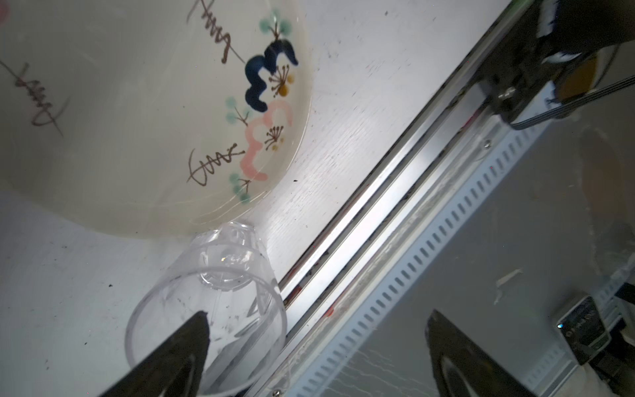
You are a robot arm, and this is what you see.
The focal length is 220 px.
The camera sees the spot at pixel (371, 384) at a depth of 0.29 m.
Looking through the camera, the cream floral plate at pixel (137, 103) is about 0.14 m away.
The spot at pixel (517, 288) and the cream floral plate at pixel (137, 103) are 0.48 m apart.
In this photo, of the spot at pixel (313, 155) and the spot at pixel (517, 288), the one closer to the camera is the spot at pixel (313, 155).
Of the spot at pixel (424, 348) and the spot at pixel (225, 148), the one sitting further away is the spot at pixel (424, 348).
